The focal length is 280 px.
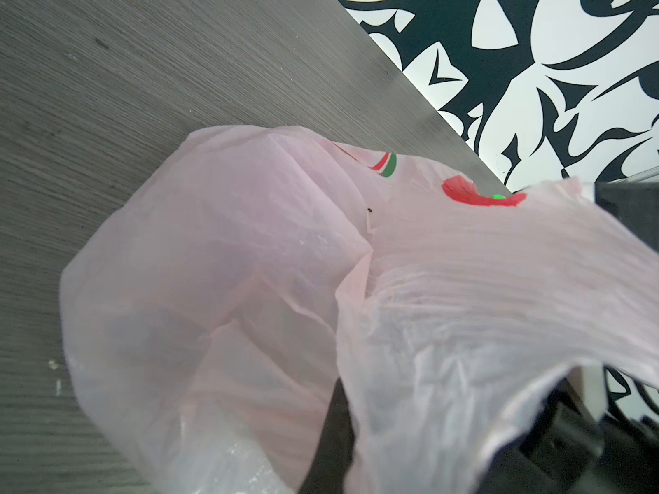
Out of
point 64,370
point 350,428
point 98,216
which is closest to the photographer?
point 350,428

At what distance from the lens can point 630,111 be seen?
1.786 feet

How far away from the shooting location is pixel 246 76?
28.4 cm

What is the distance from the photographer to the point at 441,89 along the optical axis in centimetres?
56.9

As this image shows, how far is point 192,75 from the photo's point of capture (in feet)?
0.817

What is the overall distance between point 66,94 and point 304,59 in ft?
0.813

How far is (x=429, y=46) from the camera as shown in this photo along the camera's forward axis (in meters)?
0.505

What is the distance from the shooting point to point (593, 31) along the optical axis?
44.2cm

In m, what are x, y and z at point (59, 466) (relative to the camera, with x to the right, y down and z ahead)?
(-0.129, 0.098, 0.148)

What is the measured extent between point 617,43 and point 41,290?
2.705 ft

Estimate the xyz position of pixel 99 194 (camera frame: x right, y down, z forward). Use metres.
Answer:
(-0.145, -0.032, 0.186)

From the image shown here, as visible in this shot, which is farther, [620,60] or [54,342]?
[620,60]

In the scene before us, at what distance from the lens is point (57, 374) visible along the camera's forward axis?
15.5 centimetres

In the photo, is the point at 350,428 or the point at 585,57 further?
the point at 585,57

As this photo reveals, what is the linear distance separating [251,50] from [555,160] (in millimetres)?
781

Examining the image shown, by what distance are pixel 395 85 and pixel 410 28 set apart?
0.358 ft

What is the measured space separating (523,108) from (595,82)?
129 millimetres

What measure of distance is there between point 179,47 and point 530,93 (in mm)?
652

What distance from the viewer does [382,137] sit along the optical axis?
1.338 feet

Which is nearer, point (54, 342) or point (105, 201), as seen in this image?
point (54, 342)

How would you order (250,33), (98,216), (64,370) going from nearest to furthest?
(64,370) < (98,216) < (250,33)

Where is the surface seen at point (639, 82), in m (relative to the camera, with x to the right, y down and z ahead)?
(0.625, -0.310, 0.496)

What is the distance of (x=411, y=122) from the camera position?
48.1 cm
